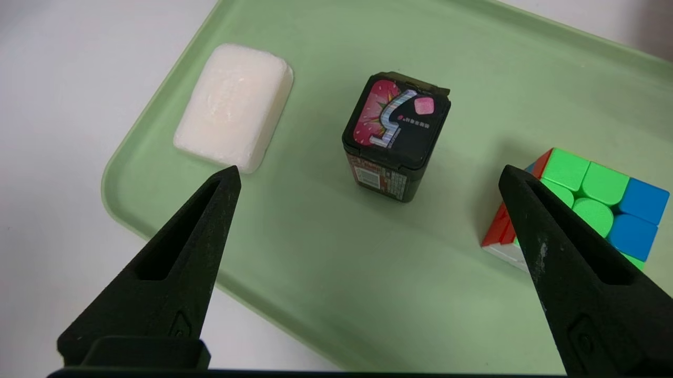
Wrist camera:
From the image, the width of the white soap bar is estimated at 0.063m.
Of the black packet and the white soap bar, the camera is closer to the black packet.
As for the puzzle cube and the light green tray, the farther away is the light green tray.
